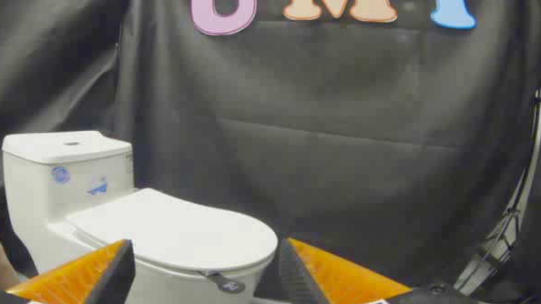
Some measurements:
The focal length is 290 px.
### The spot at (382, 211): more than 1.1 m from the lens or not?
Nope

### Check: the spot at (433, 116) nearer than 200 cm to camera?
Yep

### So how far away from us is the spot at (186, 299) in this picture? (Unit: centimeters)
Looks like 46.9 cm.

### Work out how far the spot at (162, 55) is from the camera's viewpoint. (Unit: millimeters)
Maybe 883 mm.

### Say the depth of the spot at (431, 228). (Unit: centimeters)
Depth: 80.7 cm.

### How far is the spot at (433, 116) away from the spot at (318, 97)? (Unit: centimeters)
Estimated: 35.9 cm.

